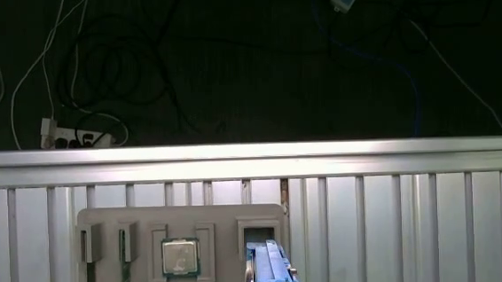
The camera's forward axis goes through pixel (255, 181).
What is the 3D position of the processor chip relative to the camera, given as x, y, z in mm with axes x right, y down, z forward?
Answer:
(-71, 75, 341)
